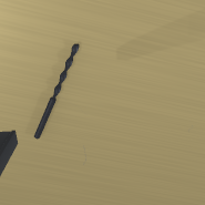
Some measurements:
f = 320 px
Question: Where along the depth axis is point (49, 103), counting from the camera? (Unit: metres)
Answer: About 0.179 metres from the camera.

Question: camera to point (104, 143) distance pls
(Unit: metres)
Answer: Close to 0.194 metres.

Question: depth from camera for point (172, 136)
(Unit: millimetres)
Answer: Maybe 187 millimetres.

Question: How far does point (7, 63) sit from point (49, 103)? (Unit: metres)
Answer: Best guess: 0.030 metres.

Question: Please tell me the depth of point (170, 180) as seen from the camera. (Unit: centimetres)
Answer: 20.4 centimetres or so.

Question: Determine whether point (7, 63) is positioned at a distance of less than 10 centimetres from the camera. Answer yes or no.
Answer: no

